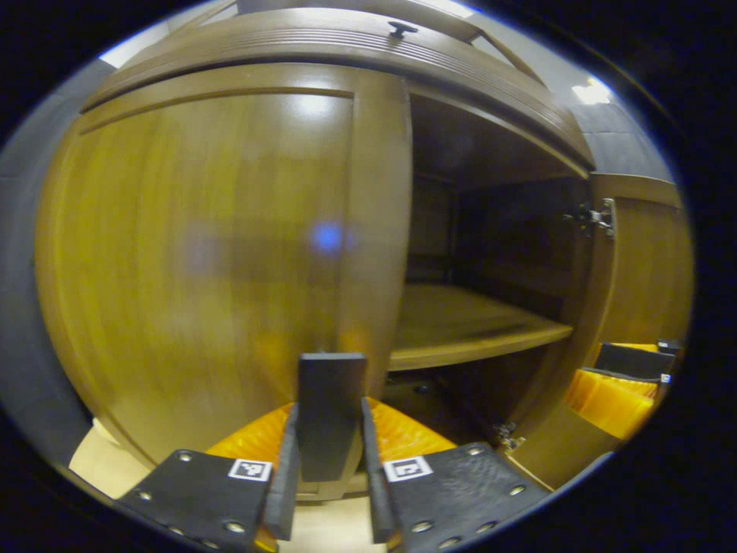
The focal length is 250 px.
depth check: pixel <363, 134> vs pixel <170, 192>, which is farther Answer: Pixel <363, 134>.
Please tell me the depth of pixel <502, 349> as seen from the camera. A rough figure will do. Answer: 20 cm.
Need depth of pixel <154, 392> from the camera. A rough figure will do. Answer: 11 cm.
